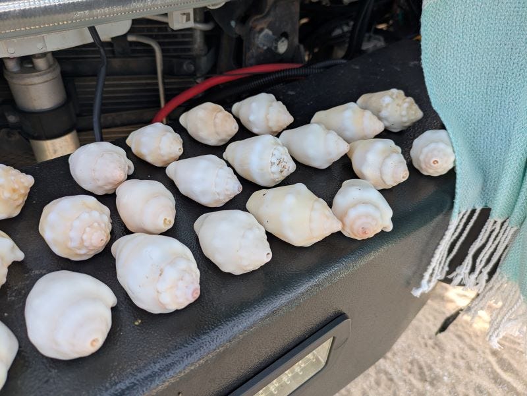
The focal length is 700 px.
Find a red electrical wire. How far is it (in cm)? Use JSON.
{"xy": [217, 82], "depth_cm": 81.0}
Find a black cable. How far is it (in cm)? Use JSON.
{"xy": [274, 79], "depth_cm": 81.2}
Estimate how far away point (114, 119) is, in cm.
87.7
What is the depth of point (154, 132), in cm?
66.8
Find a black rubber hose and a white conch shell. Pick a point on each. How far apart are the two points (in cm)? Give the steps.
Black rubber hose: at (99, 84), depth ≈ 73.3 cm
White conch shell: at (294, 214), depth ≈ 60.9 cm
Difference in the image plane ≈ 24.0 cm
Depth difference = 73.3 − 60.9 = 12.4 cm
Total distance = √(difference in the image plane² + depth difference²) = √(24.0² + 12.4²) = 27.0 cm
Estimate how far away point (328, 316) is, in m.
0.648
